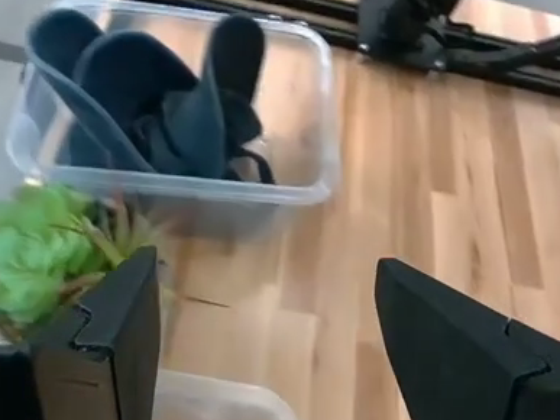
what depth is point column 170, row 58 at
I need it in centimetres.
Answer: Looks like 40.6 cm.
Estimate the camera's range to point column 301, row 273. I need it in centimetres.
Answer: Maybe 50.8 cm.
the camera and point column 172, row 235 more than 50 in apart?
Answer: No
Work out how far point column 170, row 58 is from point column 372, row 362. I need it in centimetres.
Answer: 35.3 cm or so.
